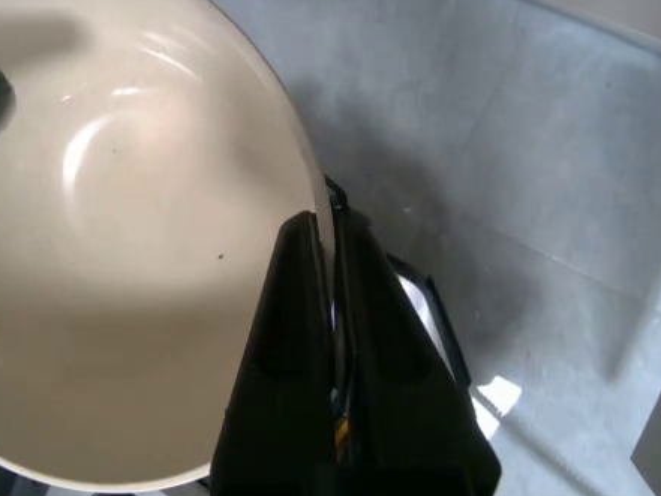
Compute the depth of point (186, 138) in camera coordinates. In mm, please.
168 mm
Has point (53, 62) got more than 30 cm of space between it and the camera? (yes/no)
no
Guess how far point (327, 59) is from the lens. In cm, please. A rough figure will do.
69 cm
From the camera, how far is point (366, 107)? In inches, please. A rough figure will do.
27 in
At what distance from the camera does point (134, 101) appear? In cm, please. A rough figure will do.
17 cm
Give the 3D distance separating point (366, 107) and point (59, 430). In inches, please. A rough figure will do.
24 in
